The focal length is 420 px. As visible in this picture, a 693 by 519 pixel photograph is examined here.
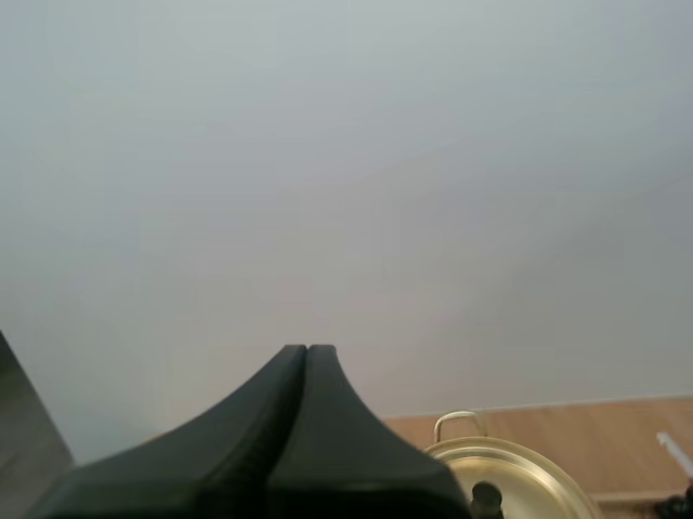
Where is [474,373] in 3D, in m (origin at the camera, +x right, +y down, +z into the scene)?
(0.153, 0.147, 0.534)

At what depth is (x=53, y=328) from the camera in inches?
20.63

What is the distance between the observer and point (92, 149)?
432 mm

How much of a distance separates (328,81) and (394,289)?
0.772ft

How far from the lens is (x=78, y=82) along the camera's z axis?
0.406 metres

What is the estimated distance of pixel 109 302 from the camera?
19.99 inches

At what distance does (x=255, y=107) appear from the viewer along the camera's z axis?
414mm

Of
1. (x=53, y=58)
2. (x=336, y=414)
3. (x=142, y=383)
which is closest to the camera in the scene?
(x=336, y=414)

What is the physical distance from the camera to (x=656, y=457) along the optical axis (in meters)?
0.456

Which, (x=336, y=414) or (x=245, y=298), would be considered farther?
(x=245, y=298)

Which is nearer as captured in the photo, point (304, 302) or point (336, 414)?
point (336, 414)

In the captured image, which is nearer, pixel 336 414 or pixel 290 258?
pixel 336 414

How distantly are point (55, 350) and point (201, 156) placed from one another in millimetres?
338

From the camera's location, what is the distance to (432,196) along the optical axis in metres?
0.447

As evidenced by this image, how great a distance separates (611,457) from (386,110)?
0.450 m

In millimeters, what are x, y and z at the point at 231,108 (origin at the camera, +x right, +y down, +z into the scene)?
(-122, -148, 414)

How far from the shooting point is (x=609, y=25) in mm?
379

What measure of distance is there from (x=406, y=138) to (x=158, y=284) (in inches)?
13.01

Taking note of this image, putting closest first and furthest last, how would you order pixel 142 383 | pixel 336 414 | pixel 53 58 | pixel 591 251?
pixel 336 414
pixel 53 58
pixel 591 251
pixel 142 383

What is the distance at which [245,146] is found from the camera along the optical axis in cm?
42.9

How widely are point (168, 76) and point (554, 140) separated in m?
0.386

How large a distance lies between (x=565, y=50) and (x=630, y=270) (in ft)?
0.830

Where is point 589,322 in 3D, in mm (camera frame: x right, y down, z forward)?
(281, 77, 500)
